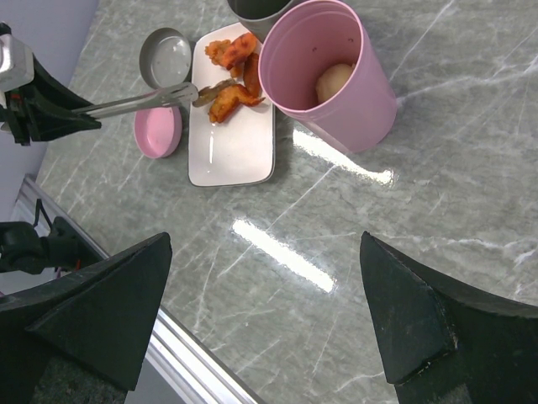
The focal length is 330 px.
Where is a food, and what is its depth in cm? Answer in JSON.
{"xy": [337, 75], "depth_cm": 40.2}
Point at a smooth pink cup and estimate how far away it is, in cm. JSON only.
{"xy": [320, 34], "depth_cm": 34.7}
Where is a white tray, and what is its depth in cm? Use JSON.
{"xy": [232, 151], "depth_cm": 50.9}
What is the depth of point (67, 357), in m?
0.077
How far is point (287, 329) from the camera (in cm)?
44.7
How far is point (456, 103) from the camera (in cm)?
37.4
